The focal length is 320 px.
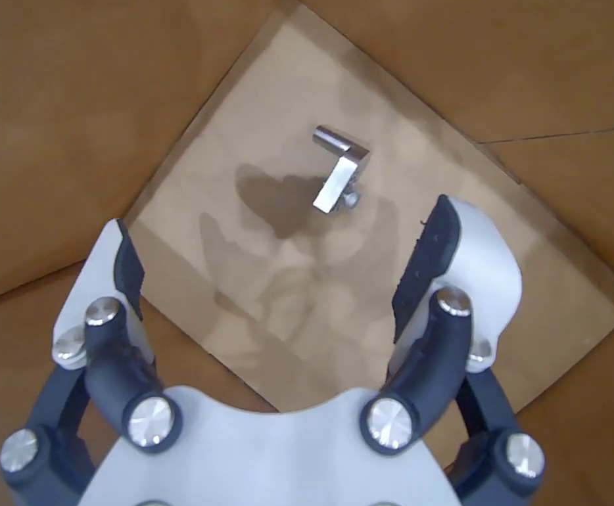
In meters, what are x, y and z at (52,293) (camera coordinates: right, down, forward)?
(-0.146, 0.024, 0.169)

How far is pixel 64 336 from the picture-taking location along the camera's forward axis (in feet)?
0.263

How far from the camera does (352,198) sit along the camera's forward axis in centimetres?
17.8

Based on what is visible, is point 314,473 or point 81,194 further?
point 81,194

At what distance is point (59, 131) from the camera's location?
100mm

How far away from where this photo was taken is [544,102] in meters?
0.104

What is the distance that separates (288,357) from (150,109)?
17.9cm

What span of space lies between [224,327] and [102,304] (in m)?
0.148

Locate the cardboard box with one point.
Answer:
[468, 1]

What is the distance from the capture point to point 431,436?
0.238 m

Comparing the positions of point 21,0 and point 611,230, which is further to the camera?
point 611,230

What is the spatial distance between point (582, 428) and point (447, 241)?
19.1 centimetres

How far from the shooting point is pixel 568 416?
0.656ft

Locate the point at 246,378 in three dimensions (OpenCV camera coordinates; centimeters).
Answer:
(-4.6, 9.1, 23.7)

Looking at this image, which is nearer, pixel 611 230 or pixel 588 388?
pixel 611 230

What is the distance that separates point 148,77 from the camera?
117 millimetres

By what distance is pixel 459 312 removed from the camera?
3.06 inches
